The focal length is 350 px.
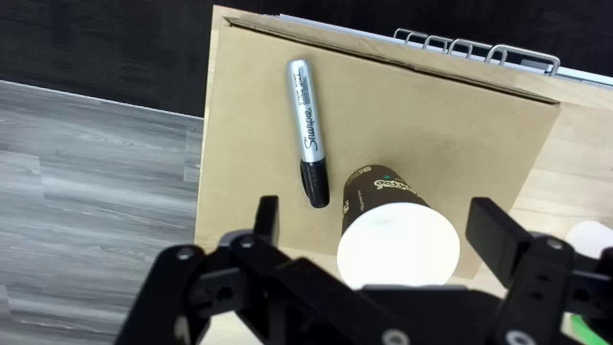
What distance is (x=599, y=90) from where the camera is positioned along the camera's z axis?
0.373m

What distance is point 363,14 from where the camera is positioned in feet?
3.798

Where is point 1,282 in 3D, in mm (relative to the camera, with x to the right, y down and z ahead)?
(-1332, 476, 1528)

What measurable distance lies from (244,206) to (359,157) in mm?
127

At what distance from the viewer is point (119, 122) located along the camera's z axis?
49.77 inches

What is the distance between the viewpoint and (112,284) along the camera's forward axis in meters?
1.559

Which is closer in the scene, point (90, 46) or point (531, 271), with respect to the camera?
point (531, 271)

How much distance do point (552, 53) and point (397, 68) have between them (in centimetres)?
124.0

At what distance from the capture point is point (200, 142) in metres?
1.303

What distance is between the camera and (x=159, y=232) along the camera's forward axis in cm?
145.6

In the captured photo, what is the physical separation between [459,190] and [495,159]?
0.045 meters

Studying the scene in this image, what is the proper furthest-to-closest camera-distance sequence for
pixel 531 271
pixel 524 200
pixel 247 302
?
pixel 524 200
pixel 247 302
pixel 531 271

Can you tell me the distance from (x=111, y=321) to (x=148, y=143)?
940 millimetres

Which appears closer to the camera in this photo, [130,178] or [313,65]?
[313,65]

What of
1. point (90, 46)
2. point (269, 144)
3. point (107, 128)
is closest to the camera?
point (269, 144)

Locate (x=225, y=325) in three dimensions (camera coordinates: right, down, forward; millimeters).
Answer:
(-127, 233, 540)

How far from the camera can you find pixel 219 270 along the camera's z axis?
11.0 cm

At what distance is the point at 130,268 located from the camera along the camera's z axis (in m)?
1.526

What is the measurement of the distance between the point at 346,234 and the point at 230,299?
14.6 centimetres

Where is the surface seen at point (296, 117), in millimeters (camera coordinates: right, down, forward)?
(-11, -49, 311)

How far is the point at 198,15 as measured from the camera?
1132mm

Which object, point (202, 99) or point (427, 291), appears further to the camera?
point (202, 99)

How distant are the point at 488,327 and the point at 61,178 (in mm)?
1601
